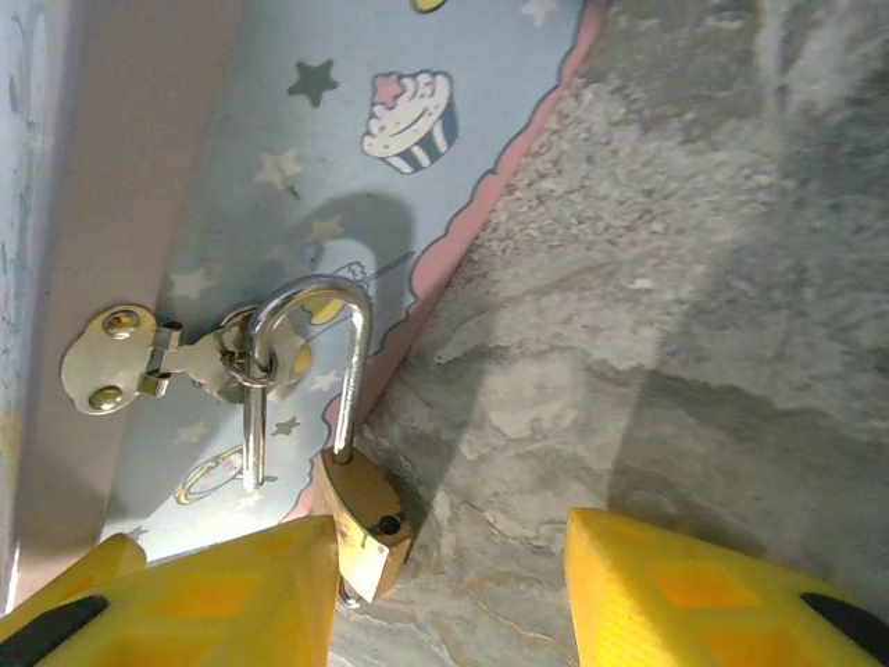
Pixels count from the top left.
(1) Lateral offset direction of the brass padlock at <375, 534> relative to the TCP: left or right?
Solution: Left.
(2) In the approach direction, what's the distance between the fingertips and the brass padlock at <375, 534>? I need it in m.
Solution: Still 0.020 metres.
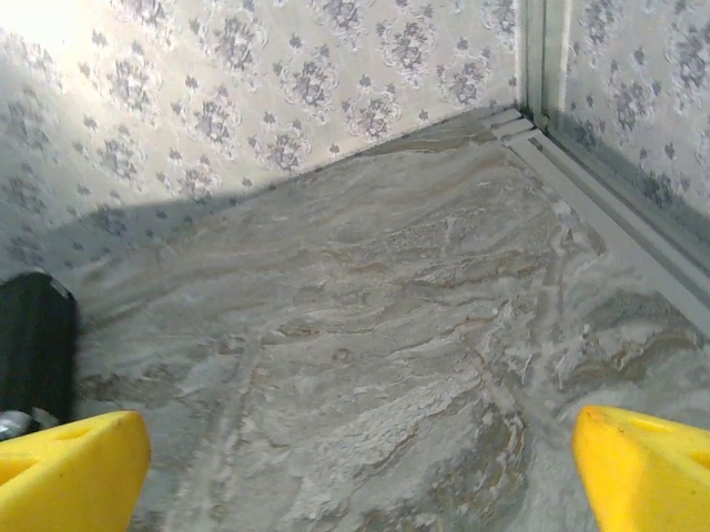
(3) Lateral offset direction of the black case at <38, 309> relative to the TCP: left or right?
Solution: Left.
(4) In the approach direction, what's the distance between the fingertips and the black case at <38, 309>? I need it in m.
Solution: Still 0.264 metres.
